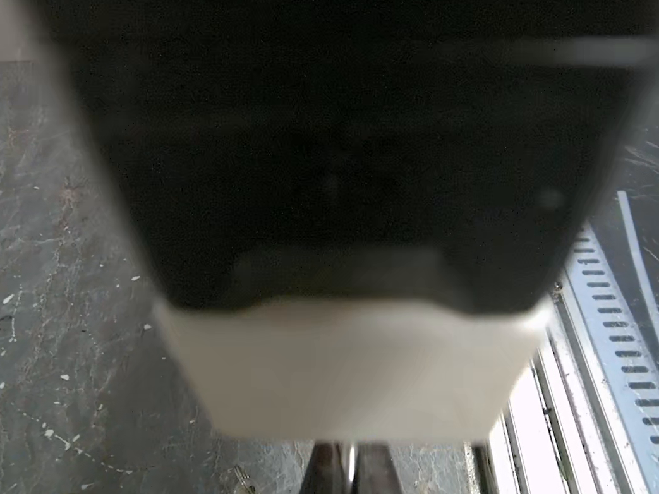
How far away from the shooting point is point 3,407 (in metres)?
0.320

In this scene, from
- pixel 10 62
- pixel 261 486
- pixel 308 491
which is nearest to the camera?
pixel 308 491

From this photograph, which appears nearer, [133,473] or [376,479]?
[376,479]

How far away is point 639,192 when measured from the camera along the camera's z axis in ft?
1.253

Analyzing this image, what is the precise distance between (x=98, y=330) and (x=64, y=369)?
0.108 ft

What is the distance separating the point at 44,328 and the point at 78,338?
3.3 centimetres

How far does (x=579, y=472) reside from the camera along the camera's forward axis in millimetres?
259

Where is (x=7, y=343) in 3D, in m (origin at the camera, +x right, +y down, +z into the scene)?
(-0.251, 0.070, 0.350)

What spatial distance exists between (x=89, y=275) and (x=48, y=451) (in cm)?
13.6

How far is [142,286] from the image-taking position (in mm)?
373

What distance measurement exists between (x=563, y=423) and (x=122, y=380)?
12.08 inches

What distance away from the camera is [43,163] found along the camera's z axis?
1.589ft

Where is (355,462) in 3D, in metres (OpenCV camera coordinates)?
(0.005, 0.040, 0.087)

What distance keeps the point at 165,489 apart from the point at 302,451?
0.086 meters

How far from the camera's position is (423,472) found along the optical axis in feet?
0.884

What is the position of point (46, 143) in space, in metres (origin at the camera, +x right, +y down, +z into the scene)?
(-0.328, -0.114, 0.506)

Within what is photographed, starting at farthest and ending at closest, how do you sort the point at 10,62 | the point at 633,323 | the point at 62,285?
the point at 10,62, the point at 62,285, the point at 633,323

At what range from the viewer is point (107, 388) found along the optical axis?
1.052 feet

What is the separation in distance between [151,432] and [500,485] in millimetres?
227

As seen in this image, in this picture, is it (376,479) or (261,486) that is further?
(261,486)

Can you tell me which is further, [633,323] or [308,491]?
[633,323]

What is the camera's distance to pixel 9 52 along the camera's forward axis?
686 millimetres

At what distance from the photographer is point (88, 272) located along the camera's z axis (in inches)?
15.21
